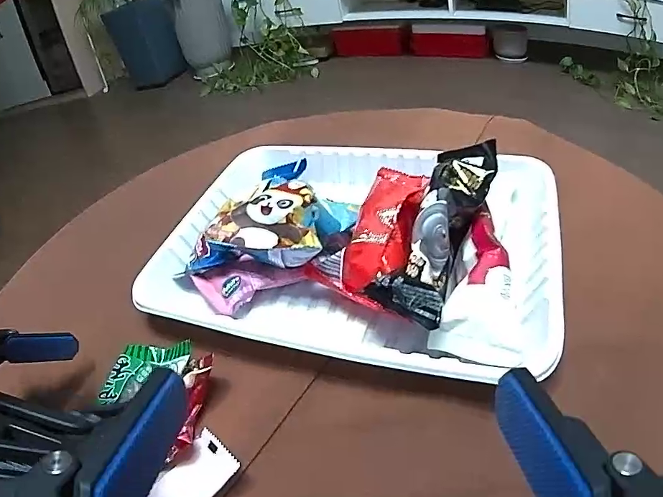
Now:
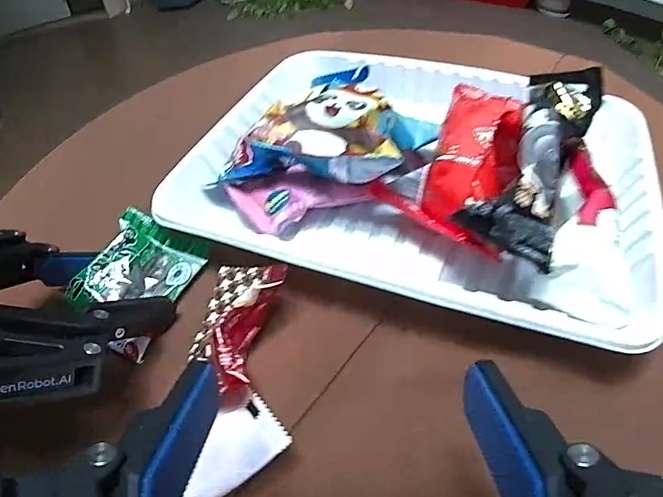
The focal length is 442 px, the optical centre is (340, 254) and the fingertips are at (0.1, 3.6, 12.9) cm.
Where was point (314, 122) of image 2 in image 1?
[253, 220]
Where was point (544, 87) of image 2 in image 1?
[444, 166]
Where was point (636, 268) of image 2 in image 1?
[535, 311]
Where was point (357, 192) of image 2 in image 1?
[295, 274]
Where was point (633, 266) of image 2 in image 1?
[532, 310]
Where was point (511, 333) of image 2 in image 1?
[417, 379]
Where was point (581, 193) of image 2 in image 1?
[476, 255]
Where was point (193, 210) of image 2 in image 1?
[166, 296]
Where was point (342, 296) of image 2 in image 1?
[285, 361]
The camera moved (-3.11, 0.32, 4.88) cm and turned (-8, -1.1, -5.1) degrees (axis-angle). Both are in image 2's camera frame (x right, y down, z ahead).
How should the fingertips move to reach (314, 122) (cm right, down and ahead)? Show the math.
Same point in image 1: (253, 220)
Lens distortion: small
With the camera's turn undone = (253, 220) rotated by (8, 1.1, 5.1) degrees = (266, 150)
Shift in x = 266 - 314 = -48 px
Pixels from centre = 266 - 340 = -74 px
Depth = (focal length * move right - pixels from centre * move ahead) / shift = (442 * (-3.11) - (-74) * 4.88) / (-48) = (-1374.62 - (-361.12)) / (-48) = -1013.5 / (-48) = 21.1 cm
Right of the camera ~ -1.2 cm
Down from the camera ~ -6.5 cm
Offset = (right, down, depth) - fingertips = (-1.2, -6.5, 21.1) - (0.1, 3.6, 12.9) = (-1.3, -10.1, 8.2) cm
Between the fingers? no
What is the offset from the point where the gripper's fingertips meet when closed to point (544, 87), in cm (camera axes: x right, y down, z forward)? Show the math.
Same point in image 1: (444, 166)
Lens distortion: too large to triangulate
Estimated depth ~ 19.7 cm
Right of the camera ~ 10.5 cm
Down from the camera ~ -8.6 cm
Offset = (right, down, depth) - fingertips = (10.5, -8.6, 19.7) - (0.1, 3.6, 12.9) = (10.4, -12.2, 6.8) cm
Between the fingers? no
